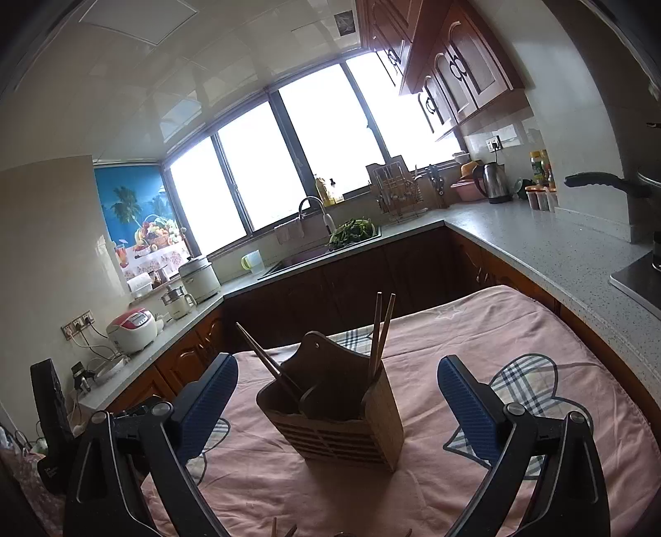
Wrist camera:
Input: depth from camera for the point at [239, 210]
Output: approx. 2.13 m
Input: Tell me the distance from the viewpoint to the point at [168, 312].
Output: approx. 1.44 m
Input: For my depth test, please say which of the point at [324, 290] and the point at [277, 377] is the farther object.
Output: the point at [324, 290]
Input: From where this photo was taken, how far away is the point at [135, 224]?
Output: approx. 1.62 m
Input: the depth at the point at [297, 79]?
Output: approx. 1.63 m
